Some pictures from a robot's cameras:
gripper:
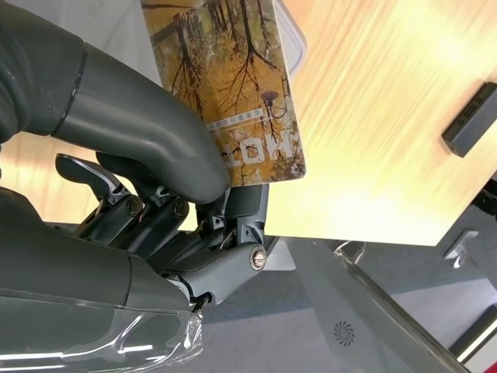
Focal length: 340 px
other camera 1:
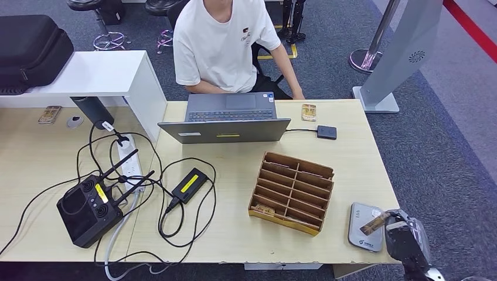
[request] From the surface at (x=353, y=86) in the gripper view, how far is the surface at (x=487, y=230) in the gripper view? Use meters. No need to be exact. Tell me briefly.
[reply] Somewhere around 3.74m.
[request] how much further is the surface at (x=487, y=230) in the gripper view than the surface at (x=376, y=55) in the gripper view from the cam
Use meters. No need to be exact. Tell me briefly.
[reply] Depth difference is 3.00m.
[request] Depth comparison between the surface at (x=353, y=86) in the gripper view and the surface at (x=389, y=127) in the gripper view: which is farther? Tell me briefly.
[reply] The surface at (x=389, y=127) in the gripper view, by depth.
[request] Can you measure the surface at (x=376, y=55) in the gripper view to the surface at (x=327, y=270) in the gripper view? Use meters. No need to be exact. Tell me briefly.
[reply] Somewhere around 1.31m.
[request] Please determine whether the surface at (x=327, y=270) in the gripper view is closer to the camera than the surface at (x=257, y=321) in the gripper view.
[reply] Yes.
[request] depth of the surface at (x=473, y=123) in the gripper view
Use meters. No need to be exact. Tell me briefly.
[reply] Around 0.37m.
